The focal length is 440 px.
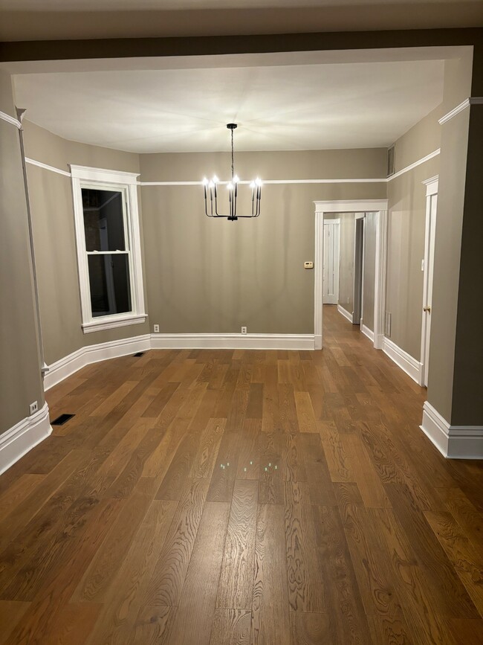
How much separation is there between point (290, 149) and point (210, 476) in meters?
4.65

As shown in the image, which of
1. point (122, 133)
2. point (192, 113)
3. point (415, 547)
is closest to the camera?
point (415, 547)

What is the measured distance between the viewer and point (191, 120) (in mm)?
4543

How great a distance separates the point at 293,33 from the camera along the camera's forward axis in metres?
2.73

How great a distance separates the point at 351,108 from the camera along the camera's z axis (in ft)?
13.7

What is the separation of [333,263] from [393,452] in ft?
28.4

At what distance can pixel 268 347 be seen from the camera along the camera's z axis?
21.5 ft

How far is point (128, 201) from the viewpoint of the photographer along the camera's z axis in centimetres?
620

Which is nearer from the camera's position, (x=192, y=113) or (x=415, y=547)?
(x=415, y=547)

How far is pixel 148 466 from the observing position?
3119 millimetres

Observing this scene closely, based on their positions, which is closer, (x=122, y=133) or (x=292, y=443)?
(x=292, y=443)

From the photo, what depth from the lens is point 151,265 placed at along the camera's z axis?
647cm

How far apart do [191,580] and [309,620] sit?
562 millimetres

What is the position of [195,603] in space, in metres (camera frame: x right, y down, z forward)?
(-0.20, 1.22, 1.90)

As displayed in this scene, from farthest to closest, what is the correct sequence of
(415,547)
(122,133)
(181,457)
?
(122,133) → (181,457) → (415,547)

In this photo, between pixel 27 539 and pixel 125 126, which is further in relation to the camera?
pixel 125 126

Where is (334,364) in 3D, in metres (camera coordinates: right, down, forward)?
(1.21, 0.54, 5.71)

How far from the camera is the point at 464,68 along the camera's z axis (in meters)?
2.86

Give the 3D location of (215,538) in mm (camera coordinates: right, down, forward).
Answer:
(-141, 1148, 2324)

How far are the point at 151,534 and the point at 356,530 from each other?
3.65ft

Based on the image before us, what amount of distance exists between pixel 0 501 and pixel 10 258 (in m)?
1.61

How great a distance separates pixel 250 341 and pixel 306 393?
2.08 m

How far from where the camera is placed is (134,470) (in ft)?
10.0
